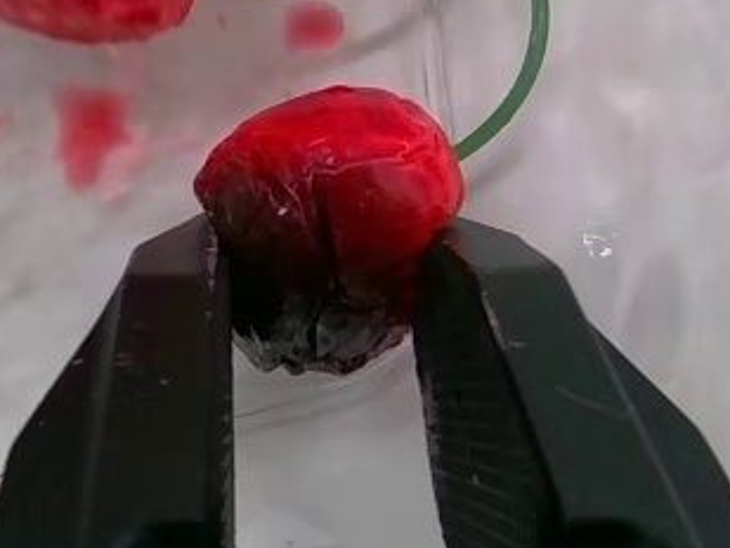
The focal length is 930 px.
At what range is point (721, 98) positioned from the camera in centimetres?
13.4

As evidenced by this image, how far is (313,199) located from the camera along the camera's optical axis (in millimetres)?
85

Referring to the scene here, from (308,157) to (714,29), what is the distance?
0.241 ft

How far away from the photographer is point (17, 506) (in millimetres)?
63

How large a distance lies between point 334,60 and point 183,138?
22 mm

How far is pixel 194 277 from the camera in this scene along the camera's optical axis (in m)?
0.079

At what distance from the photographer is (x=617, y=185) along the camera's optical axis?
133mm

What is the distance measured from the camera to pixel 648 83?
0.429 ft

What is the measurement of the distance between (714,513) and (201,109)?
0.076 m

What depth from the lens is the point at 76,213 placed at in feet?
0.391

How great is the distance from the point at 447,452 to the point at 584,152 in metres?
0.061

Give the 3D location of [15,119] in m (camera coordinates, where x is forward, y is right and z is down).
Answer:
(0.114, -0.045, -0.020)

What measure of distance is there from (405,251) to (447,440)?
1.8 centimetres

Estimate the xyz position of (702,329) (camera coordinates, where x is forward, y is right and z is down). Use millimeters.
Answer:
(141, 47, 7)

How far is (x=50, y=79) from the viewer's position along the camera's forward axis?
0.113 m

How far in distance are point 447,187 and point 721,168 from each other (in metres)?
0.061

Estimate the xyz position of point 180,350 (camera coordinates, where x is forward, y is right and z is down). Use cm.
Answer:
(7.1, -1.4, 0.6)

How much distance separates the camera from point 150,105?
117 millimetres
